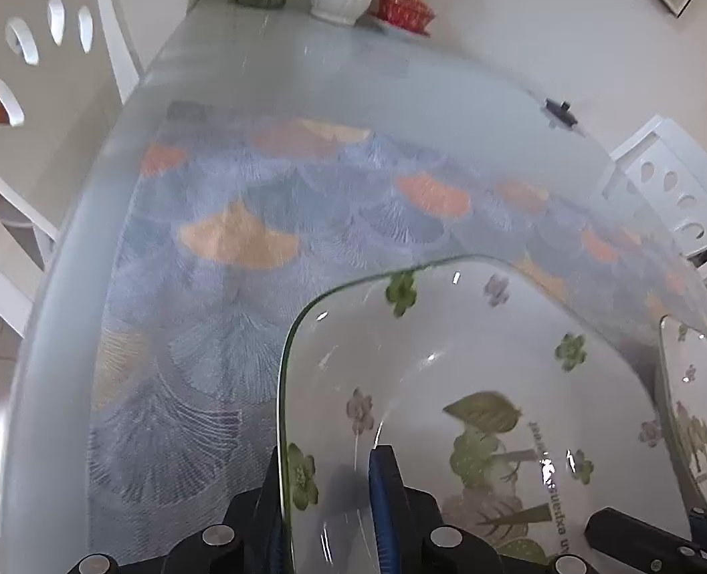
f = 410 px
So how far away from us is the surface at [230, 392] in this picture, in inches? About 5.3 in.
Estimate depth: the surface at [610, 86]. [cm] About 79.7 cm.
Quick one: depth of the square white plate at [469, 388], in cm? About 15.9 cm.
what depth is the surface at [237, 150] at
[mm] About 234 mm.
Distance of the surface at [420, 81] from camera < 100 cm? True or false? True.
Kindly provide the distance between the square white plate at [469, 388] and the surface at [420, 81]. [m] About 0.427 m.
